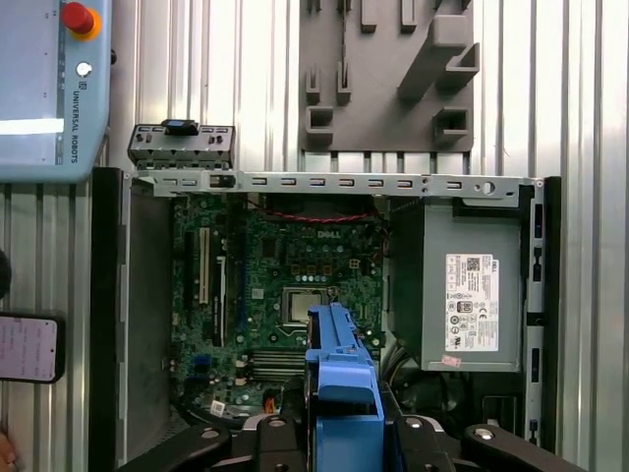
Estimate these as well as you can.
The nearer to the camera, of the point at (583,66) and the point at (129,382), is the point at (129,382).
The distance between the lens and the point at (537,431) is 29.8 centimetres.
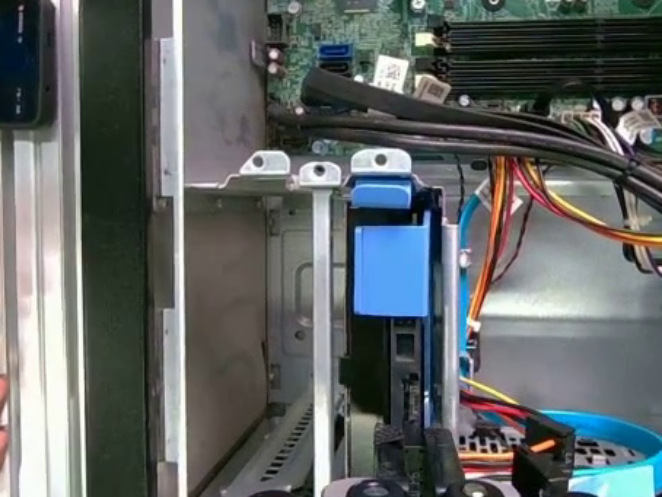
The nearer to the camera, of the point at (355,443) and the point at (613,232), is the point at (355,443).
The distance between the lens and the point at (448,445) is 14.3 centimetres.
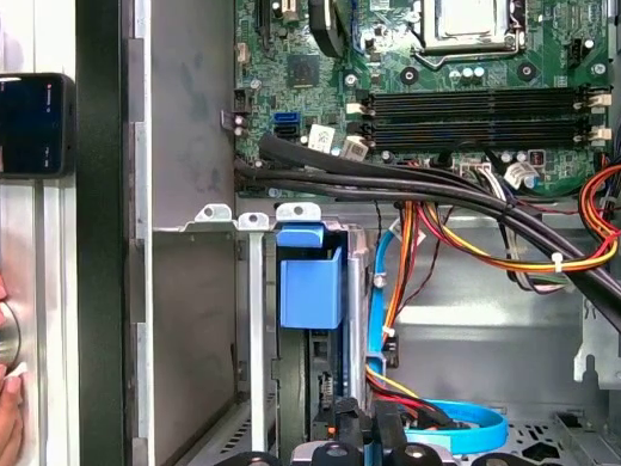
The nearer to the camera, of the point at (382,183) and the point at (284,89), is the point at (382,183).
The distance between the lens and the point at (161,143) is 24.1 centimetres.
